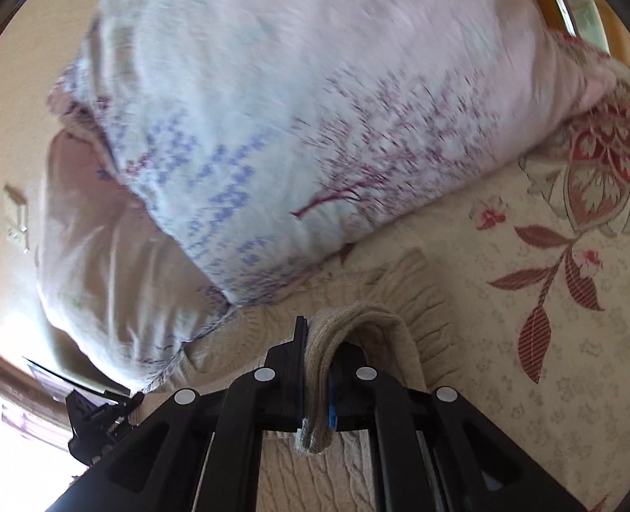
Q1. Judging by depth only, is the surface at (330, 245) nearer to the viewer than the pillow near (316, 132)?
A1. No

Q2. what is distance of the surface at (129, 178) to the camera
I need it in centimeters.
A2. 18.5 centimeters

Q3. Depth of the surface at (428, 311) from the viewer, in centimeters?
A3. 12.2 centimeters

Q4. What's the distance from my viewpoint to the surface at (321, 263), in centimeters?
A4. 21.5 centimeters

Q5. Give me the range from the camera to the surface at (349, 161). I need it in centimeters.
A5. 13.1 centimeters

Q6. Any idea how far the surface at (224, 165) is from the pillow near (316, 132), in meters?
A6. 0.062 meters

